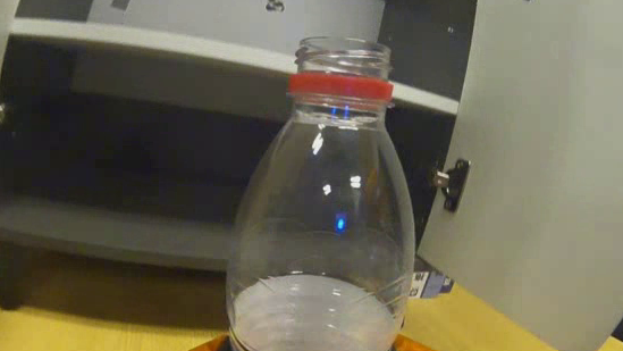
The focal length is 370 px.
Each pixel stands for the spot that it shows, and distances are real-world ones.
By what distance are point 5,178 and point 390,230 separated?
0.40m

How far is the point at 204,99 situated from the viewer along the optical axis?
0.55 metres

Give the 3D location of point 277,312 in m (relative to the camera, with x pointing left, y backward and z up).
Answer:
(0.009, -0.097, -0.045)

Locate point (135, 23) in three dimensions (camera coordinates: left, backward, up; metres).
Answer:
(0.277, -0.477, 0.271)

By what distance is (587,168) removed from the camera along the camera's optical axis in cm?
22.8

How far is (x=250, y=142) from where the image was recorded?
1.986 ft

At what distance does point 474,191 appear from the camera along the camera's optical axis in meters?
0.35

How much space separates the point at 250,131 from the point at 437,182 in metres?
0.33

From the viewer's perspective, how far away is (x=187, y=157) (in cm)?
58.4

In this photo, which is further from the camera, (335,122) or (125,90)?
(125,90)

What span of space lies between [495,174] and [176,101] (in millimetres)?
465

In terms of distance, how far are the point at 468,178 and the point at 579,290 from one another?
17.8cm

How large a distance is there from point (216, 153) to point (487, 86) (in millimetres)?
435

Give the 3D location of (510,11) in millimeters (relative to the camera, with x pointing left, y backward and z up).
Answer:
(-210, -302, 191)

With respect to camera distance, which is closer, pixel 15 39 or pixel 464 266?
pixel 15 39

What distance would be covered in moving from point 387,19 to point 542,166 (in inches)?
16.82

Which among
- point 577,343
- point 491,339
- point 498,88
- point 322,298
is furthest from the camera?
point 491,339

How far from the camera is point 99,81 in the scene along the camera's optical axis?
0.47 m

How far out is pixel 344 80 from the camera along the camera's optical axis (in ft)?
0.31

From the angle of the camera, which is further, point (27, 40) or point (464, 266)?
point (464, 266)

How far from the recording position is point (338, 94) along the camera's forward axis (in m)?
0.10

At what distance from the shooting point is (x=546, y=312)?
0.789 ft

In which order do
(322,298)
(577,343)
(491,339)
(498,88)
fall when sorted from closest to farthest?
(322,298)
(577,343)
(498,88)
(491,339)
